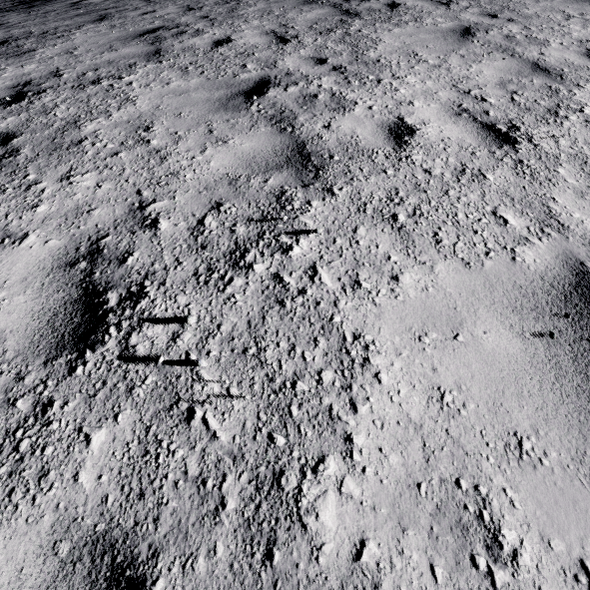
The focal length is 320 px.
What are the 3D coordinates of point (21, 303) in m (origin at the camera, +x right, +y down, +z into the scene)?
(-1.70, 0.05, 1.94)

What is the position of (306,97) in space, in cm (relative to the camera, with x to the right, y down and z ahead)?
(14, -240, 381)

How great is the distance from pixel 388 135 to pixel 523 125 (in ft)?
5.17

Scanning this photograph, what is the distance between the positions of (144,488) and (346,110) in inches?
153

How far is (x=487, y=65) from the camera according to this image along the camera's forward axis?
453 centimetres

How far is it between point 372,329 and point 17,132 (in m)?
4.18

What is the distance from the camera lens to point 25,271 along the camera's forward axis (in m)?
2.10

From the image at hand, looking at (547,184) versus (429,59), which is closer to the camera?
(547,184)

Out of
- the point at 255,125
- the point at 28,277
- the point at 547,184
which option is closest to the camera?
the point at 28,277

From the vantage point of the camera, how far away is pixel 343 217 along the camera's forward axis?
8.13 feet

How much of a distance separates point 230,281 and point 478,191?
7.36 ft

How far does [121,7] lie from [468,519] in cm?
1252

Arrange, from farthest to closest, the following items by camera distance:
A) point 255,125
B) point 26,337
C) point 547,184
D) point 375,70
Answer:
point 375,70 → point 255,125 → point 547,184 → point 26,337

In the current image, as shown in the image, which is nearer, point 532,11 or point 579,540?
point 579,540

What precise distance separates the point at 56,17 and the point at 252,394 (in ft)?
38.8

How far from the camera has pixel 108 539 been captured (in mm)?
1281

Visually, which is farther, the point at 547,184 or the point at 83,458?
the point at 547,184

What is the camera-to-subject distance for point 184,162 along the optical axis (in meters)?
2.92

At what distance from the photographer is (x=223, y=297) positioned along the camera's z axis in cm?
200

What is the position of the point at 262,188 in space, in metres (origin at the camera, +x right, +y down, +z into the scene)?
(-0.28, -0.91, 2.69)

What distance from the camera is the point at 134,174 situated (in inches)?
110

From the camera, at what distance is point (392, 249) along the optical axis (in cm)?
228

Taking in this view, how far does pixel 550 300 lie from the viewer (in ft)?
6.78
